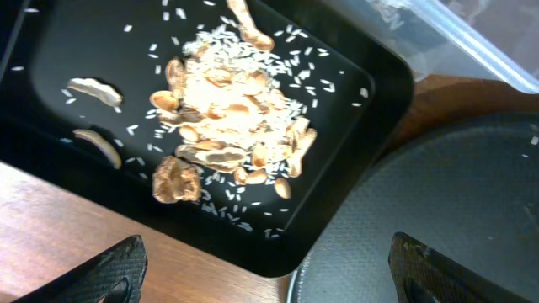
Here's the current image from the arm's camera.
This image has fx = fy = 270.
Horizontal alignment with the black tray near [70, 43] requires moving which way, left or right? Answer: Left for the black tray near [70, 43].
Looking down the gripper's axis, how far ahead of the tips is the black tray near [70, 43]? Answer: That'd be 5.3 inches.
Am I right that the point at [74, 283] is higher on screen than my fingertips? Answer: No.
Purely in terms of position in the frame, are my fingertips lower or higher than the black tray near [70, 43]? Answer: In the frame, the fingertips appear lower than the black tray near [70, 43].
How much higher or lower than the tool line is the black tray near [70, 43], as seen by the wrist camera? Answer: 2.2 inches up.
